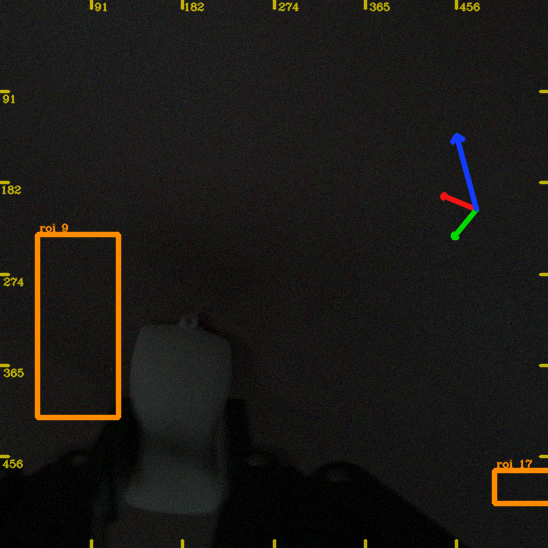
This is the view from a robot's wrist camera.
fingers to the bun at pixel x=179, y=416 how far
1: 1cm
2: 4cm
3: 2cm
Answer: 3
